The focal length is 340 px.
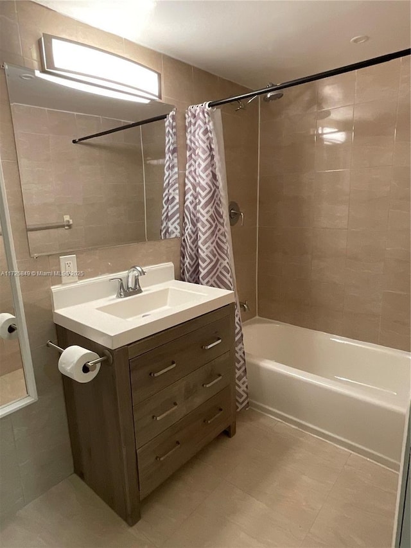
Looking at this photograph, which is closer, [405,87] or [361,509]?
[361,509]

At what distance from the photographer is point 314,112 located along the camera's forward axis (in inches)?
95.0

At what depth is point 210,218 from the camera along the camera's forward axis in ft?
6.65

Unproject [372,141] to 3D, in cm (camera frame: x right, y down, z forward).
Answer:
(108, -86, 221)

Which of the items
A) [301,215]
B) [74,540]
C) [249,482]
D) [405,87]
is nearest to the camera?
[74,540]

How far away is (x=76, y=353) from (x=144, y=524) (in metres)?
0.87

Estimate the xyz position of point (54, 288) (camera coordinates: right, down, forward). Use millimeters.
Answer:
(-707, 69, 1592)

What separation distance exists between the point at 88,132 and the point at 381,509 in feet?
7.35

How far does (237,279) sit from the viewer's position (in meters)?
2.77

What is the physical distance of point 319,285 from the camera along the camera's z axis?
2623mm

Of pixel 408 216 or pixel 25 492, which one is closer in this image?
pixel 25 492

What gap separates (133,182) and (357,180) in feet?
4.92

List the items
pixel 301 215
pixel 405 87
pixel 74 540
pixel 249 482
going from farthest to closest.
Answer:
pixel 301 215
pixel 405 87
pixel 249 482
pixel 74 540

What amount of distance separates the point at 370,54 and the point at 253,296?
1.87 metres

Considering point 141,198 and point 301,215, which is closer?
point 141,198

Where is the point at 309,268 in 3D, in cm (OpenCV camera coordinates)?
(81, -4, 265)

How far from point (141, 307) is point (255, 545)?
1.18 m

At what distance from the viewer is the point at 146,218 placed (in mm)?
1988

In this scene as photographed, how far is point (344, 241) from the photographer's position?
2439 mm

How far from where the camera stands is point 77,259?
5.48 ft

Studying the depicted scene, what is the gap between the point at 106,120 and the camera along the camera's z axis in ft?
5.74

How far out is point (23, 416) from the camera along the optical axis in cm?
157

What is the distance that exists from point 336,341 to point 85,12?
2518 mm
